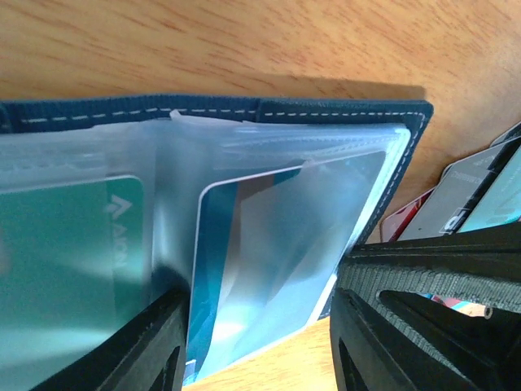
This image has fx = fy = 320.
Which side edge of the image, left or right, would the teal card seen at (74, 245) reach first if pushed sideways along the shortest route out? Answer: Left
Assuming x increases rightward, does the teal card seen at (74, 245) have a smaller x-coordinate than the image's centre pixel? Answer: Yes
